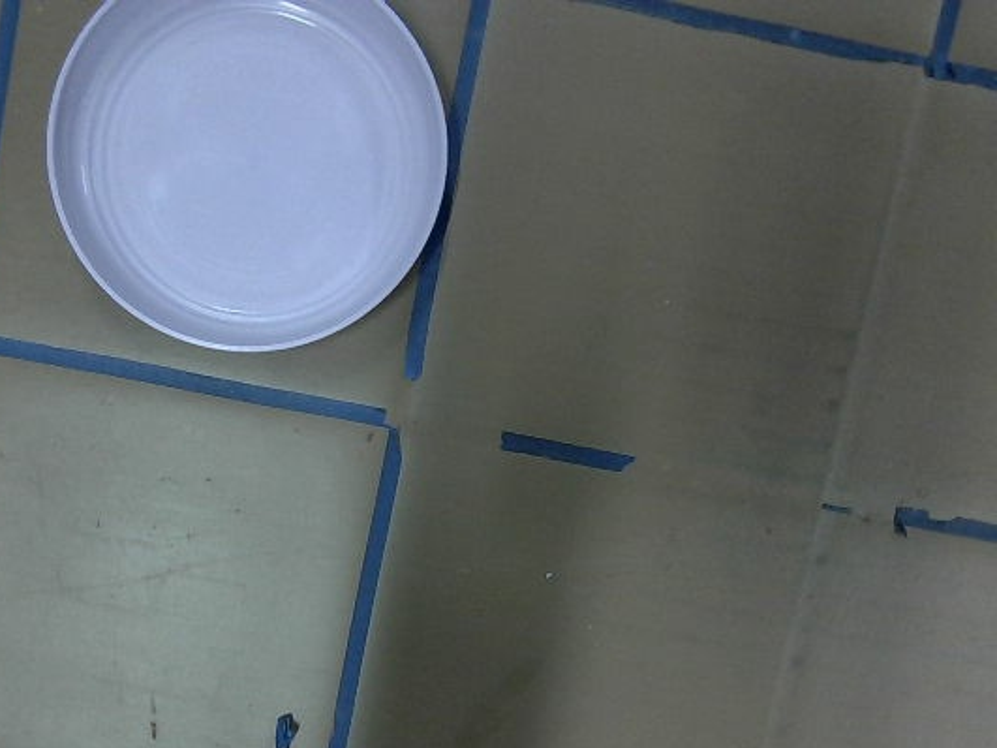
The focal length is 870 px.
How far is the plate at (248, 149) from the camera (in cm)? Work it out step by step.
True span ≈ 19.8 cm
Edge pixels: (49, 175), (444, 175)
Apparent span = 444 − 49 = 395 px
Distance = focal length × true span / apparent span = 870 × 19.8 / 395 = 43.6 cm
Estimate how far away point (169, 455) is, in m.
0.471
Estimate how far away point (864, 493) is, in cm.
48.3
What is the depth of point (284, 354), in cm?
46.8
